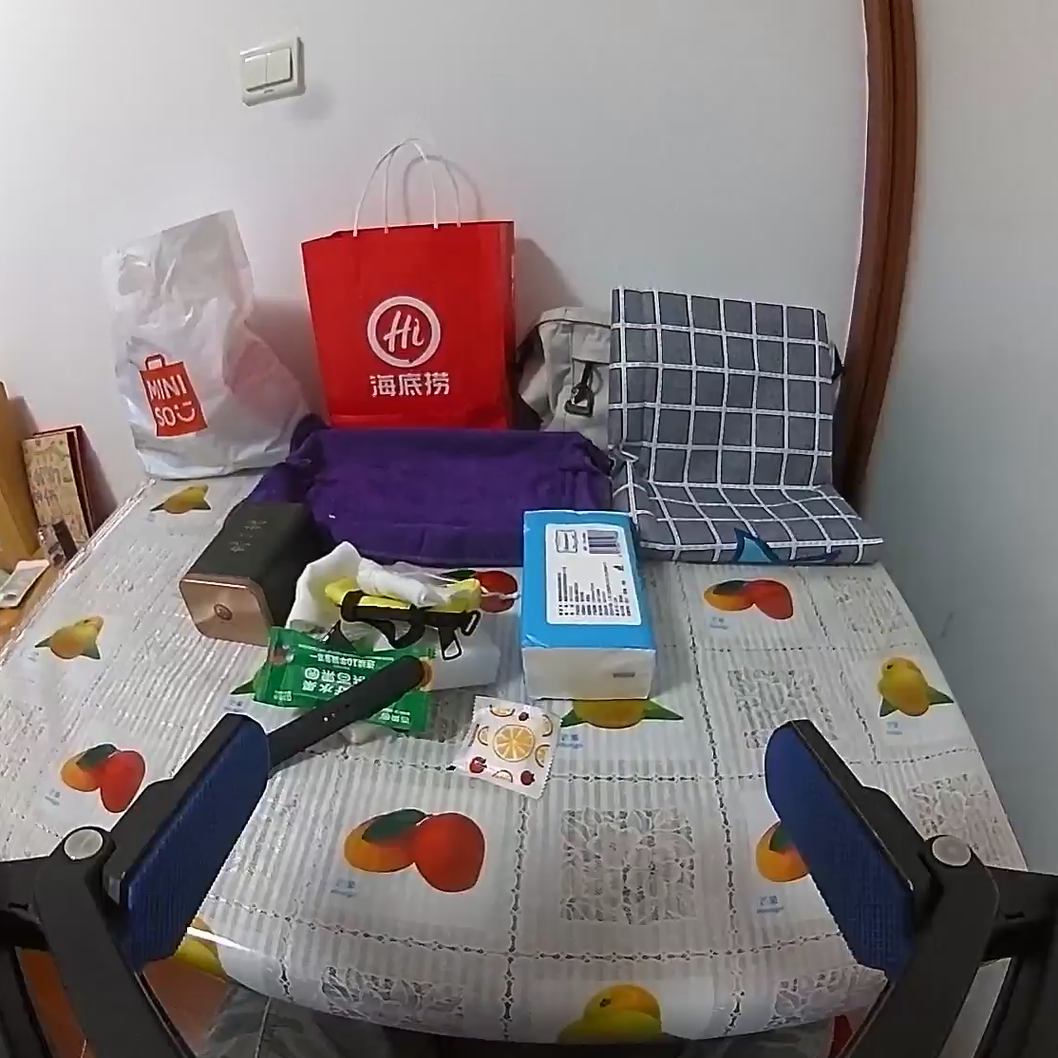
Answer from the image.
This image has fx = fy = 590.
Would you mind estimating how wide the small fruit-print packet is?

5.8 cm

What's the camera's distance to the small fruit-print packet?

36.9 cm

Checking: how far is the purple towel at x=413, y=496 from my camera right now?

62.2 cm

